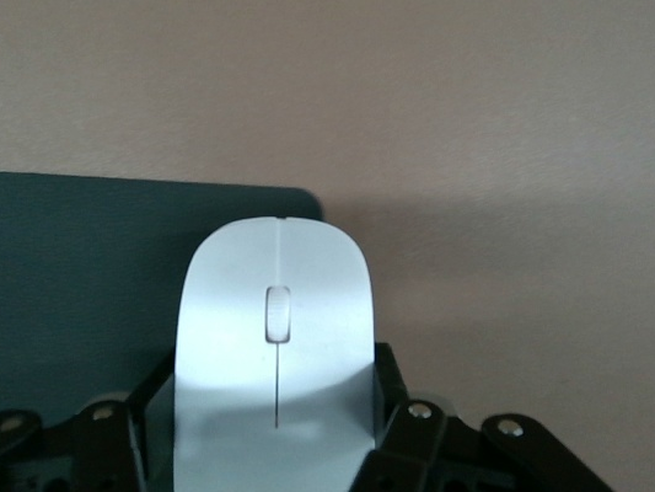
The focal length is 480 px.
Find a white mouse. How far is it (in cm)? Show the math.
Position in the image: (274, 347)
Edges: (176, 354), (372, 354)
Span in the image = 372 − 176 = 196 px
True span ≈ 5.5 cm
Distance = focal length × true span ÷ span in the image = 480 × 5.5 ÷ 196 = 13.5 cm
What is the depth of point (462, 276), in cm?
19.4
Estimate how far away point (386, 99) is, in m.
0.193
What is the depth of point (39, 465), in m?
0.102
